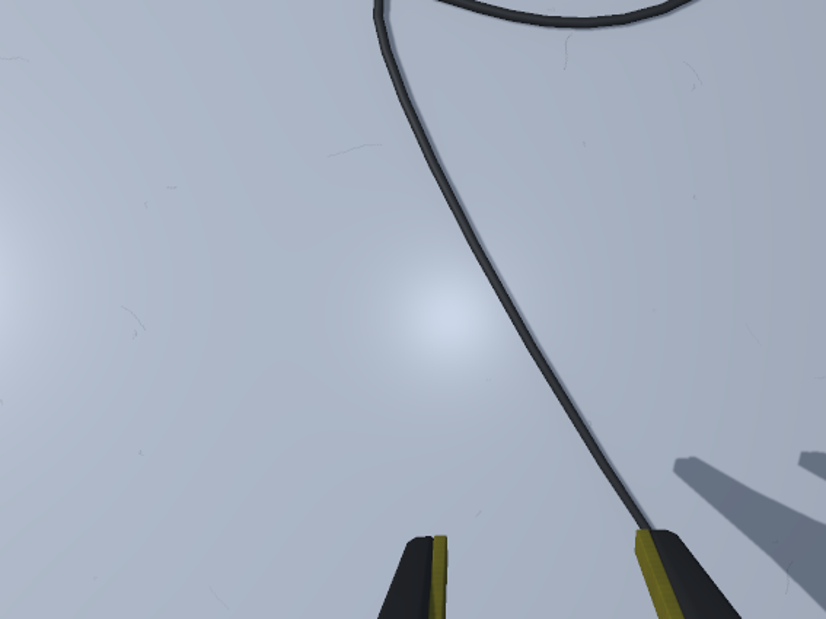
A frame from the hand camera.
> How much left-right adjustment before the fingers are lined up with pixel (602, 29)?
0.032 meters right
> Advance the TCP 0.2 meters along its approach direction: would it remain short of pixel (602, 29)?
No
